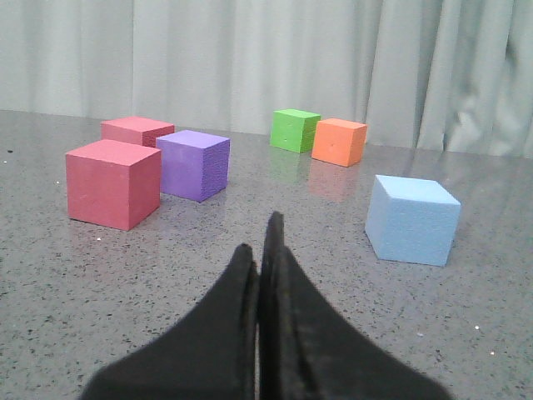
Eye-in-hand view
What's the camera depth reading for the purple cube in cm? 42.1
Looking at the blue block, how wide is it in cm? 7.9
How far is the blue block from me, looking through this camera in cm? 34.1
